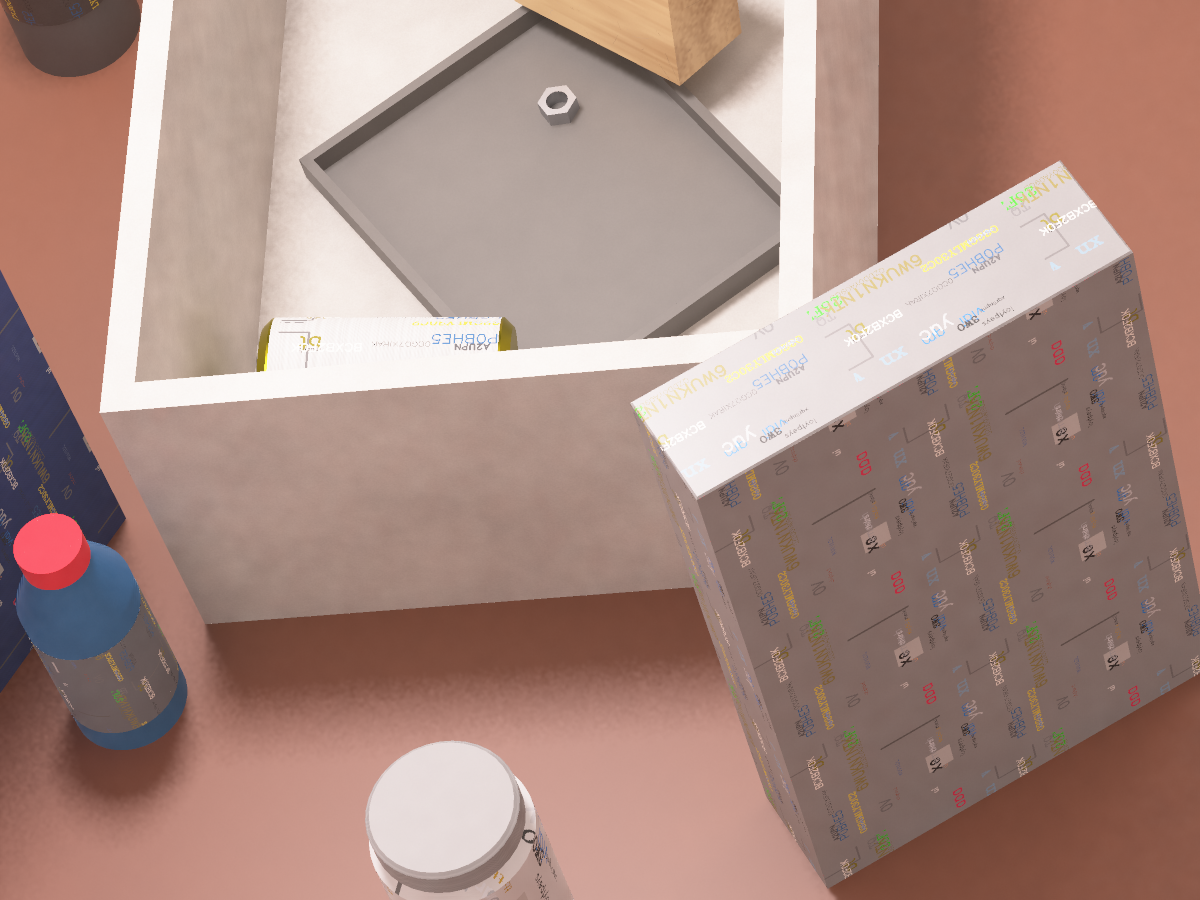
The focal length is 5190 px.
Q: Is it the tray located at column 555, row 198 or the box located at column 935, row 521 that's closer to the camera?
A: box
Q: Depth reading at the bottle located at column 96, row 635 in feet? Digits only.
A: 7.2
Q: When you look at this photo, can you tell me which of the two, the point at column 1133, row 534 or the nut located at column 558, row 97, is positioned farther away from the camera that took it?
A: nut located at column 558, row 97
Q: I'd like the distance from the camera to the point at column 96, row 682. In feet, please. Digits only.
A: 7.3
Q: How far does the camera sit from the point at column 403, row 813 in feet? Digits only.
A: 6.7
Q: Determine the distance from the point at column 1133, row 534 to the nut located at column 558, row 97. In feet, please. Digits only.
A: 1.5
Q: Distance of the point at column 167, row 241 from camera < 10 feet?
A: yes
